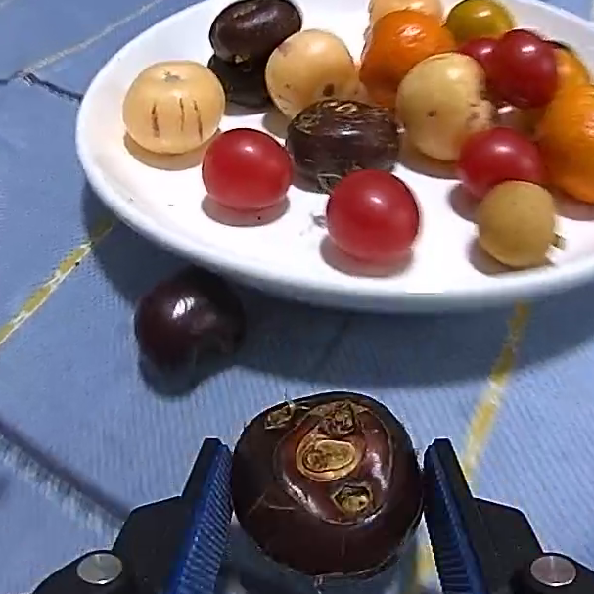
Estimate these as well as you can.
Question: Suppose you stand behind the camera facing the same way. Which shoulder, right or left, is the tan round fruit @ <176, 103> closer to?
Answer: left

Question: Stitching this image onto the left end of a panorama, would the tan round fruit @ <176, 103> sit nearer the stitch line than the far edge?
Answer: no

